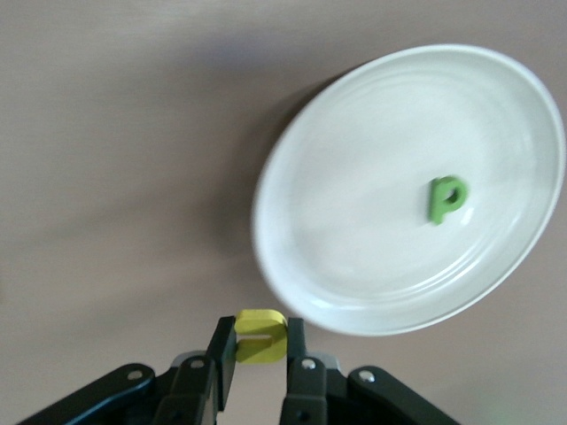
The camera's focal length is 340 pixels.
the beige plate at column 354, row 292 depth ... 10.1 inches
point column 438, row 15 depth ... 7.3 inches
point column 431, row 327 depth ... 11.7 inches
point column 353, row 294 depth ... 10.1 inches
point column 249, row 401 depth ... 12.3 inches
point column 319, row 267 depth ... 9.6 inches
